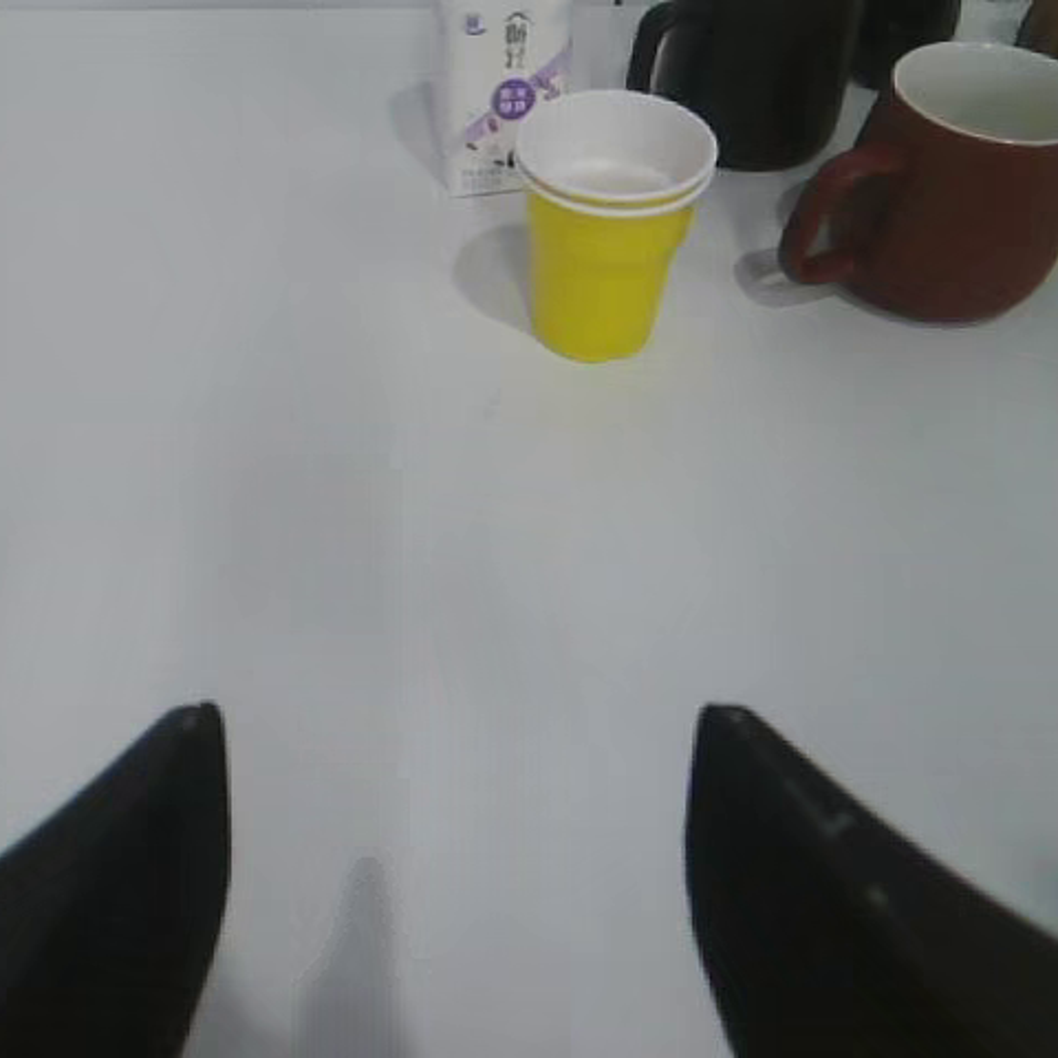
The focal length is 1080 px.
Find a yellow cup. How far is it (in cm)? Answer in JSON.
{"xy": [618, 164], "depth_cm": 42.3}
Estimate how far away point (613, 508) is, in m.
0.381
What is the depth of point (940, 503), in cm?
38.1
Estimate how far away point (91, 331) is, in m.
0.448
